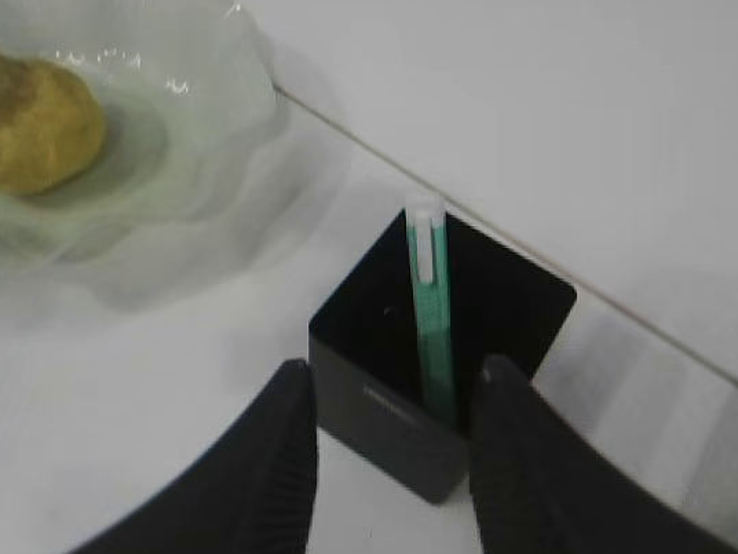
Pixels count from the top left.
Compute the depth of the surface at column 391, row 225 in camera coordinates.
~257 mm.
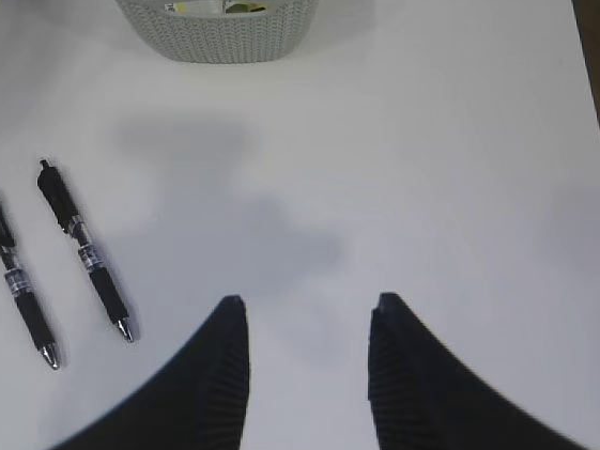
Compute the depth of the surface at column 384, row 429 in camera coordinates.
~106 mm.
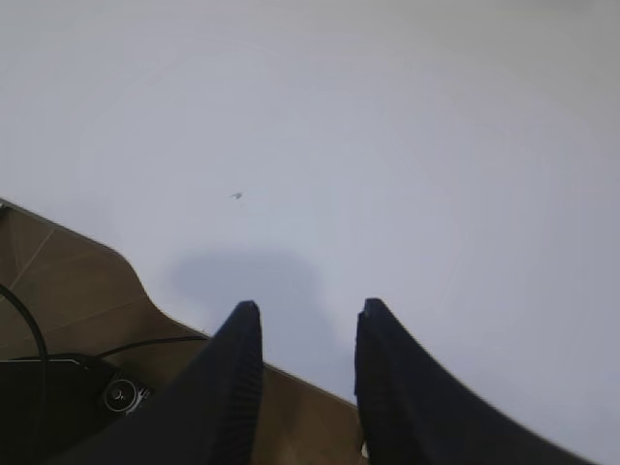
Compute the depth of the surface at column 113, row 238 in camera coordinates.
~328 mm.
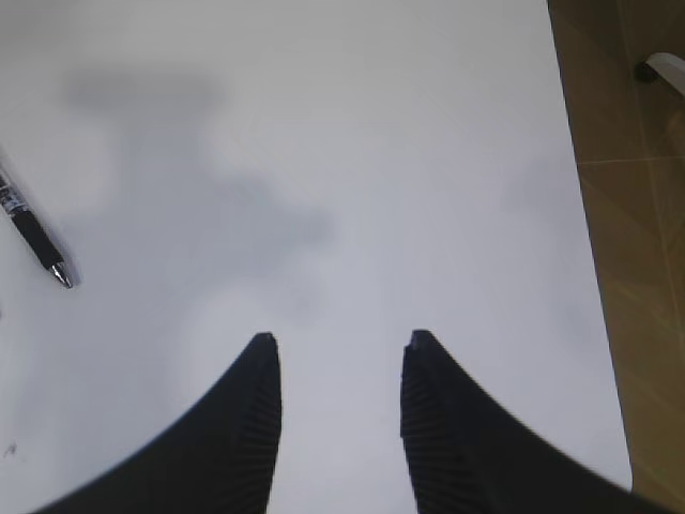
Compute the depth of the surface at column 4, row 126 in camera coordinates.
~338 mm.
